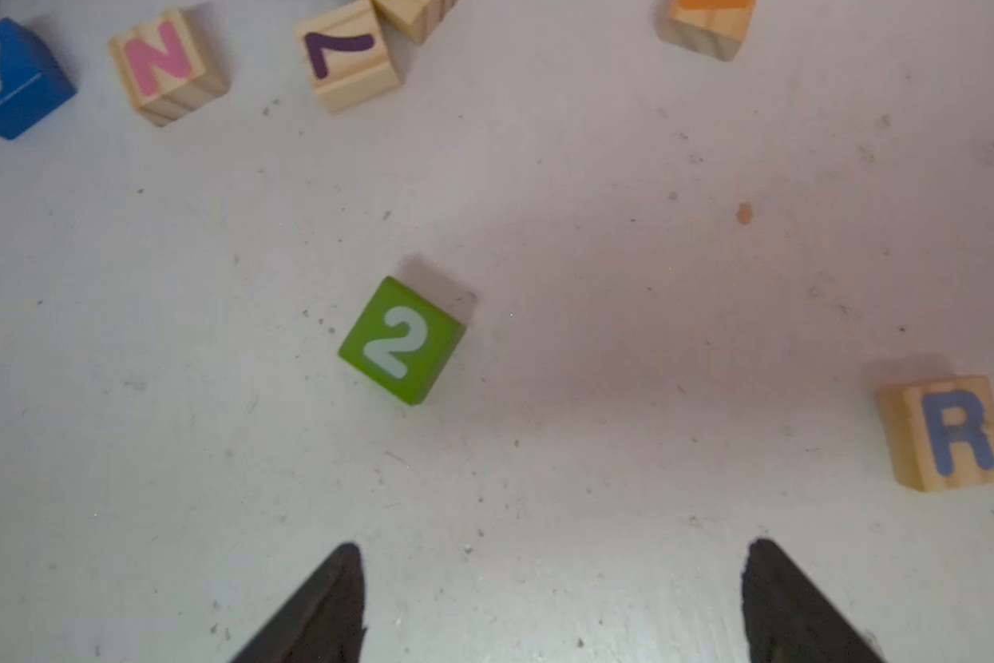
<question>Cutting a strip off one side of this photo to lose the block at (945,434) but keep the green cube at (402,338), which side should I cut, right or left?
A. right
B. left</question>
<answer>A.</answer>
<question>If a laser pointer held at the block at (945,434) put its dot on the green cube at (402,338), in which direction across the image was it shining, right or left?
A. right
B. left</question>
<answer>B.</answer>
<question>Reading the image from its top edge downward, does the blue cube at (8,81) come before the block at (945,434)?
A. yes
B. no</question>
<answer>A.</answer>
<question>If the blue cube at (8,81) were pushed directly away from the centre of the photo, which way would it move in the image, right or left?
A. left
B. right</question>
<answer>A.</answer>
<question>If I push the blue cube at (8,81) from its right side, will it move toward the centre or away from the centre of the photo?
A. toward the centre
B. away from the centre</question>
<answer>B.</answer>
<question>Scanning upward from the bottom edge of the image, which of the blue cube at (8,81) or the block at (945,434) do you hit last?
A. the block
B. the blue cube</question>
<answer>B.</answer>
